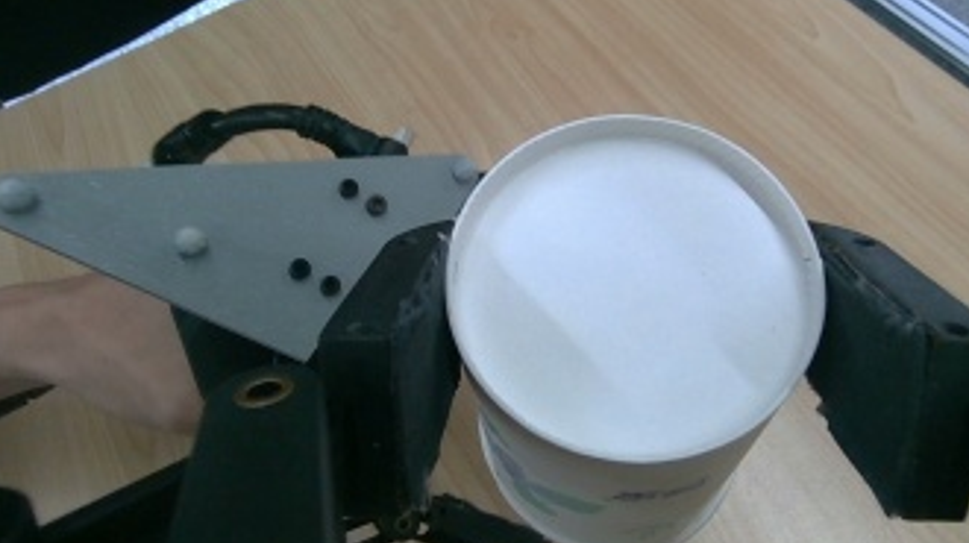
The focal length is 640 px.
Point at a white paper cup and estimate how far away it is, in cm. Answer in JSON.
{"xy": [635, 268], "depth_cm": 8.9}
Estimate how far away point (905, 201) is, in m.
0.358
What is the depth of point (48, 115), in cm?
43.9
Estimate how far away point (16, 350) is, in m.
0.211
